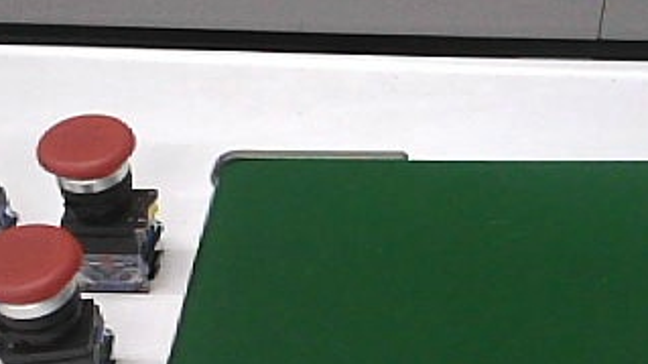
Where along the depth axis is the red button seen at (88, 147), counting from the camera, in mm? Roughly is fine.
402
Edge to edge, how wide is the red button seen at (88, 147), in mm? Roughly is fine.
38
